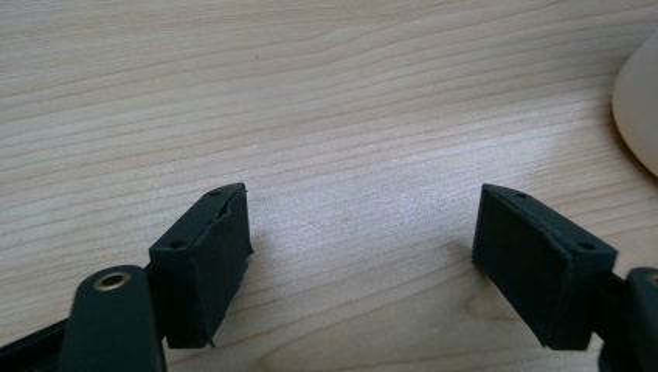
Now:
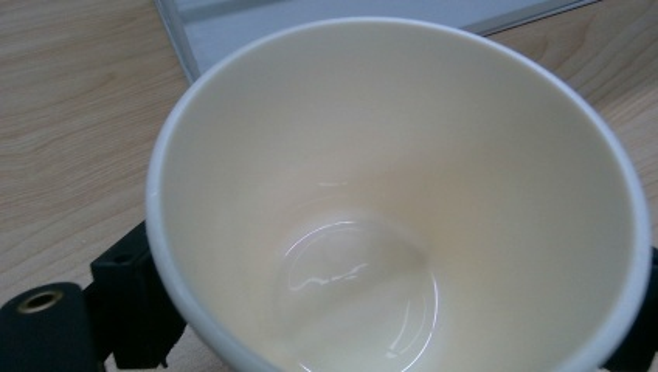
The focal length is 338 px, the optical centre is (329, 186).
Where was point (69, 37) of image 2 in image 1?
out of view
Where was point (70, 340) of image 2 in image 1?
on the gripper
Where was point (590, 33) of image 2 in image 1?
out of view
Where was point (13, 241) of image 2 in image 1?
[350, 35]
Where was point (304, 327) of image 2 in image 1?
out of view
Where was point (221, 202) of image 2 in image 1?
out of view
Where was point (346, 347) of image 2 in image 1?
out of view
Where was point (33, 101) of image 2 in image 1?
out of view
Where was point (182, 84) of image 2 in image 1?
out of view
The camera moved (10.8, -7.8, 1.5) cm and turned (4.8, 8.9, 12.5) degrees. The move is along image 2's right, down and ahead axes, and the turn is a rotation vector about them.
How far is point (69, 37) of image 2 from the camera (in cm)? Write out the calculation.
Match in image 1: out of view, so can't triangulate
Depth by eye ~ 23.0 cm
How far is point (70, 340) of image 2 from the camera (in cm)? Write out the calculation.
Match in image 1: it moves with the camera, so can't triangulate
Depth by eye ~ 5.0 cm
